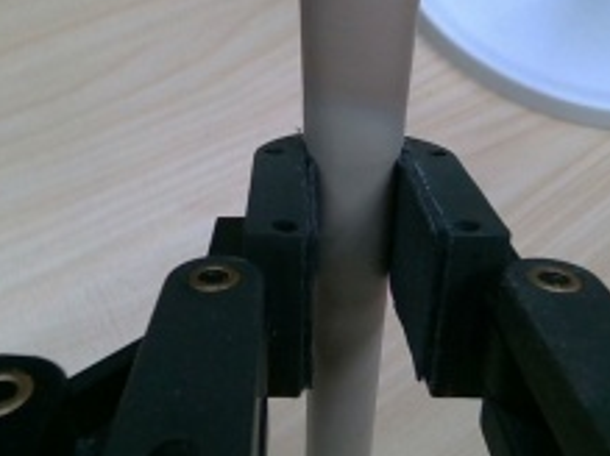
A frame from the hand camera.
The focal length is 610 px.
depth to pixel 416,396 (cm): 21.3
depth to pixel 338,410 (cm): 13.4
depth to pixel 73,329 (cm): 21.5
